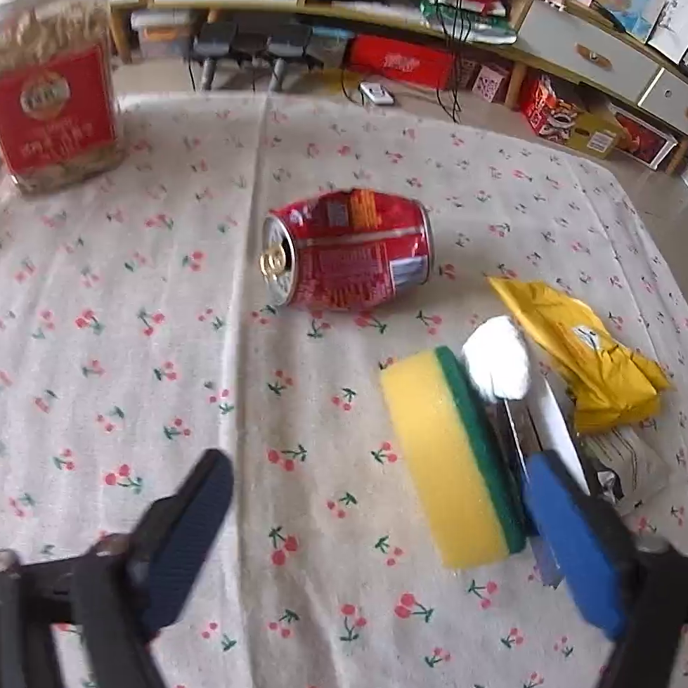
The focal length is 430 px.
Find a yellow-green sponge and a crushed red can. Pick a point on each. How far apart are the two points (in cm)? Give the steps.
Yellow-green sponge: at (446, 455), depth ≈ 15.4 cm
Crushed red can: at (351, 251), depth ≈ 22.0 cm
Gap in the image plane ≈ 9.7 cm
Depth gap = 22.0 − 15.4 = 6.6 cm
Total distance = √(gap in the image plane² + depth gap²) = √(9.7² + 6.6²) = 11.7 cm
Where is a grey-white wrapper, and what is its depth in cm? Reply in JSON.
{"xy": [629, 466], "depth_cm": 19.9}
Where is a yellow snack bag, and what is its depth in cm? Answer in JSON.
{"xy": [587, 342], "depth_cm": 23.9}
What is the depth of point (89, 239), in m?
0.212
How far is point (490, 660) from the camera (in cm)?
16.0
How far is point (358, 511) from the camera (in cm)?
18.6
